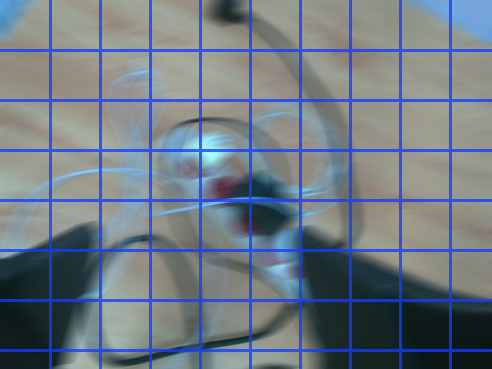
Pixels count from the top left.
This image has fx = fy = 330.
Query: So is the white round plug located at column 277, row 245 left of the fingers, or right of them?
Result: right
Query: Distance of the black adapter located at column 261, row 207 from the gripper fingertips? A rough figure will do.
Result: about 19 cm
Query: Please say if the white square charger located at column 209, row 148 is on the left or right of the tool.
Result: right
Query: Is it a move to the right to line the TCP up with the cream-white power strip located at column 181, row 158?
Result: no
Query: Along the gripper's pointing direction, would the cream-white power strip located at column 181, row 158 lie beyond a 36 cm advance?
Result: no
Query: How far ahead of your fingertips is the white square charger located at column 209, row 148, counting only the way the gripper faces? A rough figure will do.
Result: about 18 cm
